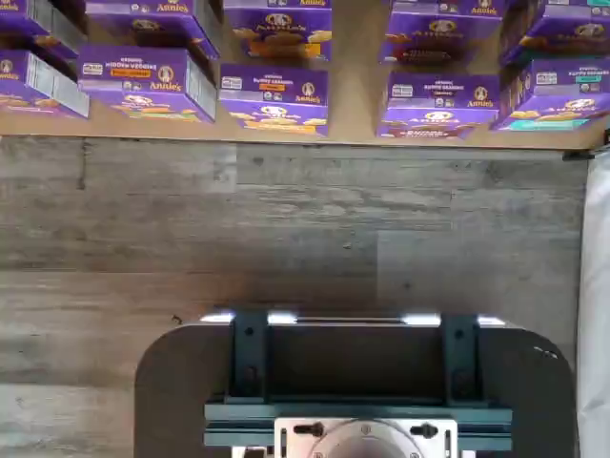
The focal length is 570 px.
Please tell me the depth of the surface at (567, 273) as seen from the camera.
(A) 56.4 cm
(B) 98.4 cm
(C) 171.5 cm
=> B
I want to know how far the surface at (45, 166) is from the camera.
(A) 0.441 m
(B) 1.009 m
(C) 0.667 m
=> B
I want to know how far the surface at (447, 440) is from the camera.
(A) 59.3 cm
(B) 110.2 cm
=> A
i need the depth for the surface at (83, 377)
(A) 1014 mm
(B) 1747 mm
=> A
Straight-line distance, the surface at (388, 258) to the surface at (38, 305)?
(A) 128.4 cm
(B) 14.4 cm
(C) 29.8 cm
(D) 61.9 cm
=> D
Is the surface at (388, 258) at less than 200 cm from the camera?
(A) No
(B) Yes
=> B
